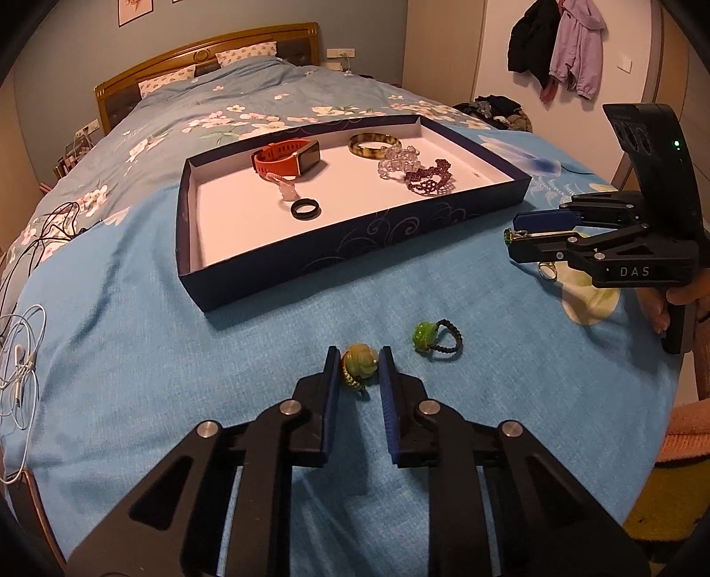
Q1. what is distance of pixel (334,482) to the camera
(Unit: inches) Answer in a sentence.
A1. I'd estimate 3.6 inches.

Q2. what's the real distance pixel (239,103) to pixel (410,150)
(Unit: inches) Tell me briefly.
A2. About 33.5 inches apart.

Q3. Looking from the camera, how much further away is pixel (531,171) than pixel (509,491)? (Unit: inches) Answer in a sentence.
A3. That's about 9.8 inches.

